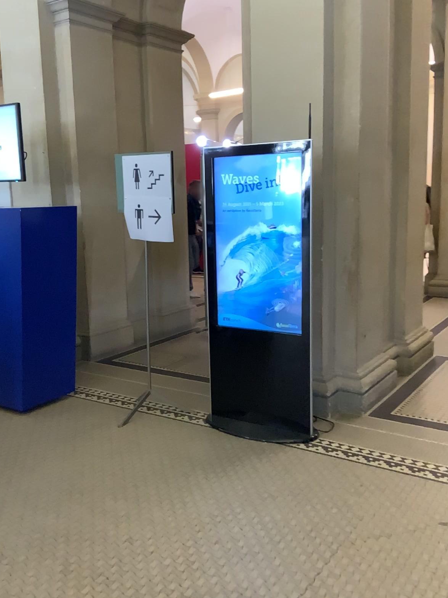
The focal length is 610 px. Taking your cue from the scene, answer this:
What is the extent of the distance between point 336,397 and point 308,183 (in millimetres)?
1525

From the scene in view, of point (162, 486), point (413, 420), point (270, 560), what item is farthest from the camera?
point (413, 420)

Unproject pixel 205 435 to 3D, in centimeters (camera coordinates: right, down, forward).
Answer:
(-12, 88, 392)

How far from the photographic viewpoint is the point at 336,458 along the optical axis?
3.53 metres

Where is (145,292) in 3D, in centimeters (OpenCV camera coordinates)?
(-55, -5, 422)

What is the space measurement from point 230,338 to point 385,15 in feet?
7.90

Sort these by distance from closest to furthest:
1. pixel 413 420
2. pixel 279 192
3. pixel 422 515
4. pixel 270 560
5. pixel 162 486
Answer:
pixel 270 560
pixel 422 515
pixel 162 486
pixel 279 192
pixel 413 420

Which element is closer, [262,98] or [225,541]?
[225,541]

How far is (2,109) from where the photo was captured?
434 centimetres

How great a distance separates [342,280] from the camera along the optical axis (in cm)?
413

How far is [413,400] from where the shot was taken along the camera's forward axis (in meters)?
4.40

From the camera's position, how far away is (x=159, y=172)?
160 inches

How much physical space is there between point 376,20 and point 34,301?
3022mm

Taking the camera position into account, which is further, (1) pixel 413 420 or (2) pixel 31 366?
(2) pixel 31 366

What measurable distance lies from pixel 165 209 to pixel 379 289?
1.78m

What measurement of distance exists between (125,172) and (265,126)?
101cm

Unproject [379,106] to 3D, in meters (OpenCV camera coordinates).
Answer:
(1.09, -1.35, 4.28)

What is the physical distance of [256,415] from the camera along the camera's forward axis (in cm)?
402

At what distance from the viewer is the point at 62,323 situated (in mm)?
4510

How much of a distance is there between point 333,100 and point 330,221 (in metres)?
0.77

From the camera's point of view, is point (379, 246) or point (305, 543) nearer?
point (305, 543)

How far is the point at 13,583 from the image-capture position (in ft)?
7.99

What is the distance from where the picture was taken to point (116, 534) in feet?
9.09
